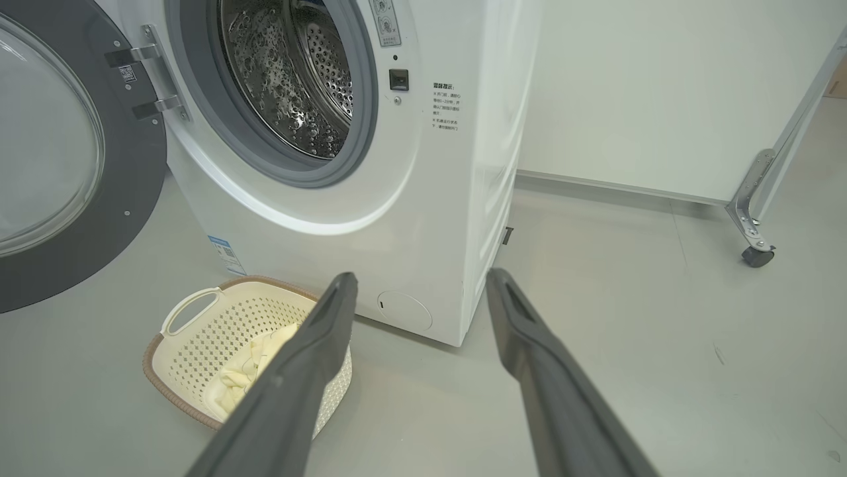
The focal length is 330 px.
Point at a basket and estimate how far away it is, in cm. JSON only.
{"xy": [260, 303], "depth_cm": 61.5}
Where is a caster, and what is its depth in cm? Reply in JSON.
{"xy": [757, 257], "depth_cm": 75.0}
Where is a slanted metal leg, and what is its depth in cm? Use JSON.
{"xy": [739, 204], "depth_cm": 84.8}
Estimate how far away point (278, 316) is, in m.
0.624
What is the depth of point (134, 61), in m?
0.442
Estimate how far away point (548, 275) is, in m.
0.772
